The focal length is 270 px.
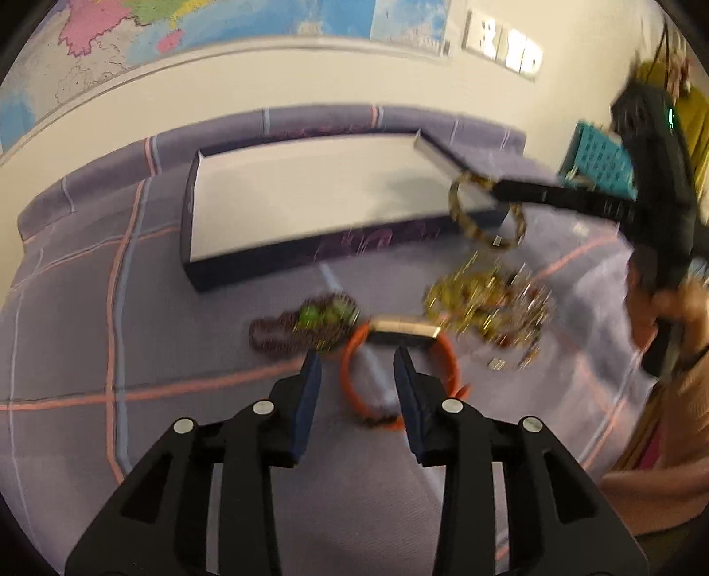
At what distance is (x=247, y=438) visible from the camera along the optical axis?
6.1 cm

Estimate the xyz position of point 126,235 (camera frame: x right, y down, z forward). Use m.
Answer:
(-0.223, -0.050, 0.191)

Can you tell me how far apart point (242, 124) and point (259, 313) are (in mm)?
285

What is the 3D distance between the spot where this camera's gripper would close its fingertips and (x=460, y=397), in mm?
71

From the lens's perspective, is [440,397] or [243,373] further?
[243,373]

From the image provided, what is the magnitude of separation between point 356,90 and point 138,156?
333 millimetres

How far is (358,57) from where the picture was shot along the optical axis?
296 millimetres

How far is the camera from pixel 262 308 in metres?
0.170

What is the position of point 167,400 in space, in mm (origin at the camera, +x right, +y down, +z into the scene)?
(-110, 66, 120)

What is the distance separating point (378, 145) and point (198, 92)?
0.263 m

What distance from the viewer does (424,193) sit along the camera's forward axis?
27.8cm

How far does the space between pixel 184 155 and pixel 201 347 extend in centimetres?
28.9

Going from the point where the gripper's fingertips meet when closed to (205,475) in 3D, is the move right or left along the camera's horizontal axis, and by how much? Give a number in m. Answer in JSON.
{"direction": "left", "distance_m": 0.043}

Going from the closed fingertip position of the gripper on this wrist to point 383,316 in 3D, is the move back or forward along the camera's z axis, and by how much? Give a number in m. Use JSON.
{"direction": "forward", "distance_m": 0.047}

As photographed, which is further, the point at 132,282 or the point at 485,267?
the point at 485,267

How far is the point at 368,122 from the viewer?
36.6 cm

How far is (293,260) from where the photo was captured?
0.185 m

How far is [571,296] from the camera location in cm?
21.3

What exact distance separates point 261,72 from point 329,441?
0.411 meters

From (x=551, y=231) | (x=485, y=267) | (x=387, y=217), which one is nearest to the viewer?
(x=485, y=267)

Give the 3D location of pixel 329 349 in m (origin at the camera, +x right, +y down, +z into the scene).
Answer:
(-0.016, 0.037, 0.157)

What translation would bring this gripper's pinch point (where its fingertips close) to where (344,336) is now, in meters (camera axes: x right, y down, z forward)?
(-0.007, -0.005, 0.029)

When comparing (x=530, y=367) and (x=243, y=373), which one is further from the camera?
(x=530, y=367)

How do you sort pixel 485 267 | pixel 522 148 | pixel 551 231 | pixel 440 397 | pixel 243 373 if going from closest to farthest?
1. pixel 440 397
2. pixel 243 373
3. pixel 485 267
4. pixel 551 231
5. pixel 522 148

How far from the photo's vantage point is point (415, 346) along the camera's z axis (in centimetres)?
16.7

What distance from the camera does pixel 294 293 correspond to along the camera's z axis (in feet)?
0.594

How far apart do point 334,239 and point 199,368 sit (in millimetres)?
122
